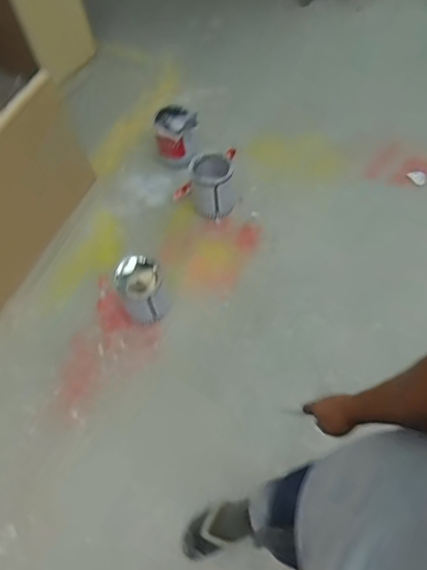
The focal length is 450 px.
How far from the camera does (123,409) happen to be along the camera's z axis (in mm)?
1445

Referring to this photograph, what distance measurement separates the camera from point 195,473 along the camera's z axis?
1393 mm

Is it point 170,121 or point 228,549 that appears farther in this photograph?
point 170,121

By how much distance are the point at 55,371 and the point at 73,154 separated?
0.719 metres

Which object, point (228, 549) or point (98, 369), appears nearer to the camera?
point (228, 549)

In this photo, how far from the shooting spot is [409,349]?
1510 millimetres

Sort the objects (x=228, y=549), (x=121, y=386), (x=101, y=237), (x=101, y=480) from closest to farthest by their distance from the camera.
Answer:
(x=228, y=549) < (x=101, y=480) < (x=121, y=386) < (x=101, y=237)

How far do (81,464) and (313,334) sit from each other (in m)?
0.862

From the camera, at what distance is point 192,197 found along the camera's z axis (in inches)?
71.67

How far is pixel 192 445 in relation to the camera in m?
1.429

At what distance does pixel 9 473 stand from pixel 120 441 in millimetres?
332

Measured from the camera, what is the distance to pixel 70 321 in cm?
150.9

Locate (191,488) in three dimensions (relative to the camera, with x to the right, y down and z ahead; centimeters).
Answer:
(-6.7, 62.4, 136.9)

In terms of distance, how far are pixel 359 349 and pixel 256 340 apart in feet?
1.168

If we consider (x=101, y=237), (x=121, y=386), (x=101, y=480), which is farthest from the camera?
(x=101, y=237)

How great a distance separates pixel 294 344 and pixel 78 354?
28.80 inches

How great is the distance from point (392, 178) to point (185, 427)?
1.286m

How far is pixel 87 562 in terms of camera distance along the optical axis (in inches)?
48.87

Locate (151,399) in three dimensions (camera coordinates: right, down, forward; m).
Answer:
(-0.204, 0.379, 1.477)

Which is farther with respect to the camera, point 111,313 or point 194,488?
point 111,313

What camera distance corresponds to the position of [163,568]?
1225 millimetres

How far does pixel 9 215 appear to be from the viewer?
141.2 cm

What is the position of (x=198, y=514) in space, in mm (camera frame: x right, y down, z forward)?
(-46, 678, 1318)
